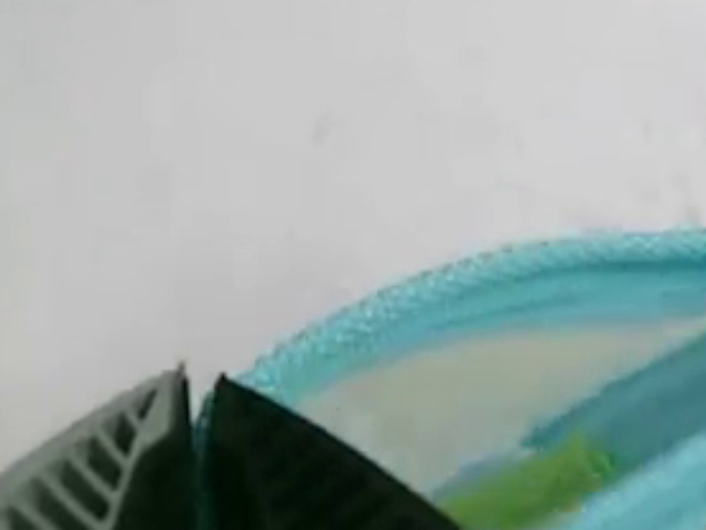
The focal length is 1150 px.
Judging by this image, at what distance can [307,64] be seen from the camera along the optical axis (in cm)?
38.8

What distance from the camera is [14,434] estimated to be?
1.149ft

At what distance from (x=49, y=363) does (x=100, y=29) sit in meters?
0.125

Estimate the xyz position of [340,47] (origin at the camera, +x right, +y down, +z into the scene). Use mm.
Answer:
(-4, -74, 389)

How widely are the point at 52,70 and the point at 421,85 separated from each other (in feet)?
0.436

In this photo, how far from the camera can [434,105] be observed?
1.232 feet

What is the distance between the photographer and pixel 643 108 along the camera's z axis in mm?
365

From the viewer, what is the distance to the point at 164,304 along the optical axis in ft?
1.183

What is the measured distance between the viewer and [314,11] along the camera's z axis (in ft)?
1.298

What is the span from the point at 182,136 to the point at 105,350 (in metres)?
0.077

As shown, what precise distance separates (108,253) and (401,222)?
96 millimetres

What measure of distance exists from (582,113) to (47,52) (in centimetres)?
18.9

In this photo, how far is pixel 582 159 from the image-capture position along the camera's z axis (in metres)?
0.361

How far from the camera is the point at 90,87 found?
39.6 centimetres

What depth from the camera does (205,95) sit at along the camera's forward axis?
389mm

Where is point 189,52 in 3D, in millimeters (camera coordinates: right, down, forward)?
(-57, -75, 396)

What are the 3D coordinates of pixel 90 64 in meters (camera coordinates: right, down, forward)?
(-0.093, -0.071, 0.400)
